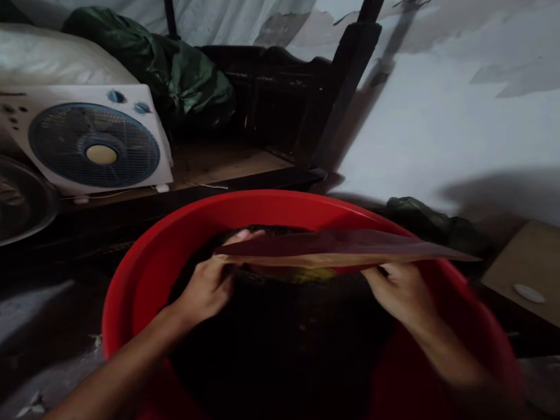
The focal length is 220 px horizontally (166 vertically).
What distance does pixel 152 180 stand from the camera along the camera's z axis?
0.64 metres

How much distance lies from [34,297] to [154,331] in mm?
1150

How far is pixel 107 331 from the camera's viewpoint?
0.25 meters

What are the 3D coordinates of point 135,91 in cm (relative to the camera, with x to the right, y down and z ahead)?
(-33.7, -36.7, 46.6)

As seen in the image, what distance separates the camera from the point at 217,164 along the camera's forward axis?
3.065 feet

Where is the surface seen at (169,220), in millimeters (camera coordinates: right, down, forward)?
(-241, 30, 436)

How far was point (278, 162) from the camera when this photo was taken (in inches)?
39.93

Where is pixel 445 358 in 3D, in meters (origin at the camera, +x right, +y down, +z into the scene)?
(0.171, 0.209, 0.261)

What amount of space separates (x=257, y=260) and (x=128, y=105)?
0.60 meters

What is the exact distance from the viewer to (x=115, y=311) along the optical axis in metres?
0.28

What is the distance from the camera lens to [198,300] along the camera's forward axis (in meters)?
0.23

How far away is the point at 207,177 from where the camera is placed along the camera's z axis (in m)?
0.80

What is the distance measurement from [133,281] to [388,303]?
38.3 cm

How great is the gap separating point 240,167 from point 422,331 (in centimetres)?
84.8

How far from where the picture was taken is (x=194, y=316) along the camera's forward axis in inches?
8.95

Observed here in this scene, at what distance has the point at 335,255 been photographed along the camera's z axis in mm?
191

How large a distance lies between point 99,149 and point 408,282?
698 mm

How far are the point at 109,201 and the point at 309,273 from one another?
2.183 ft
